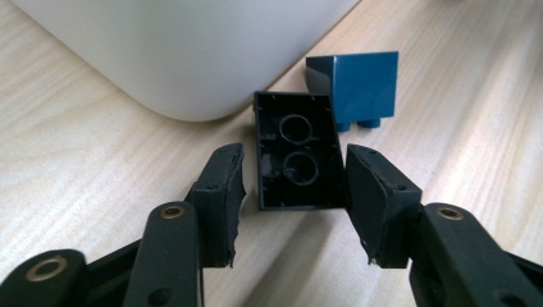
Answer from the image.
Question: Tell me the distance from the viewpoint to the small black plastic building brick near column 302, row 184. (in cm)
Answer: 8.5 centimeters

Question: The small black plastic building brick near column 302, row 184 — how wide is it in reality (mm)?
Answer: 26 millimeters

